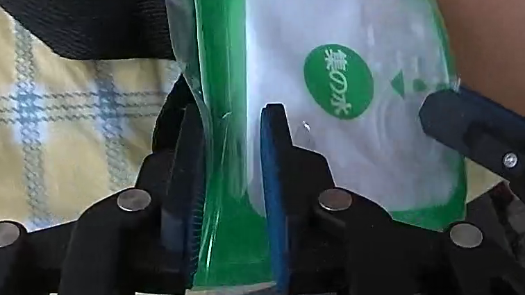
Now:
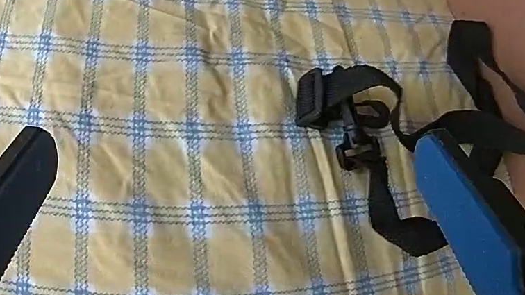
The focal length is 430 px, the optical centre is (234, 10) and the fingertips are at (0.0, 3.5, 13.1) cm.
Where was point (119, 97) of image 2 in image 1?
out of view
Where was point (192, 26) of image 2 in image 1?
out of view
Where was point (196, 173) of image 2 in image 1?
[26, 47]
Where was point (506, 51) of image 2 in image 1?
out of view
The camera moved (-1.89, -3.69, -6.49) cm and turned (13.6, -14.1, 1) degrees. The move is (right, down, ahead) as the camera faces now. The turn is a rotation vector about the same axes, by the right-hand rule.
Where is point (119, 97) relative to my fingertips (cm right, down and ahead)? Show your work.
Match in image 1: out of view, so can't triangulate
Depth: about 23.1 cm
Right of the camera: about -6.4 cm
Down from the camera: about 4.9 cm
From the fingertips = (right, down, depth) - fingertips = (-6.4, 4.9, 23.1) - (0.0, 3.5, 13.1) = (-6.4, 1.4, 10.0) cm
Between the fingers? no
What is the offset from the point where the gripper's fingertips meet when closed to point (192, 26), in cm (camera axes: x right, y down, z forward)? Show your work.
Match in image 1: out of view, so can't triangulate
Depth: about 26.7 cm
Right of the camera = (x - centre x) * depth / focal length = (192 - 234) * 26.7 / 430 = -2.6 cm
Down from the camera = (y - centre y) * depth / focal length = (26 - 10) * 26.7 / 430 = 1.0 cm
From the fingertips = (right, down, depth) - fingertips = (-2.6, 1.0, 26.7) - (0.0, 3.5, 13.1) = (-2.6, -2.5, 13.6) cm
Between the fingers? no
